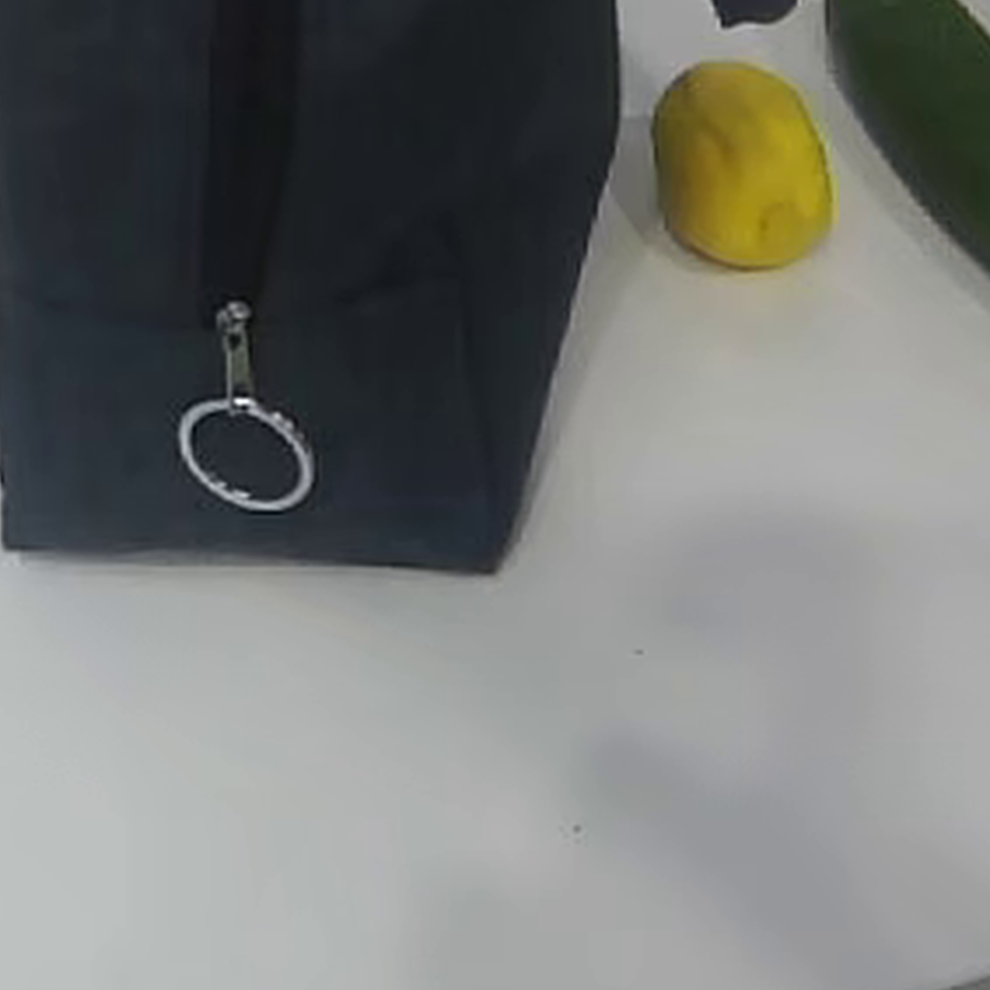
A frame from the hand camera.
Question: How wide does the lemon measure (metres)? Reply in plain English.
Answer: roughly 0.049 meters

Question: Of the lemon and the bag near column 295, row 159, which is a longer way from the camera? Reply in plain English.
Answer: The lemon, I'd say.

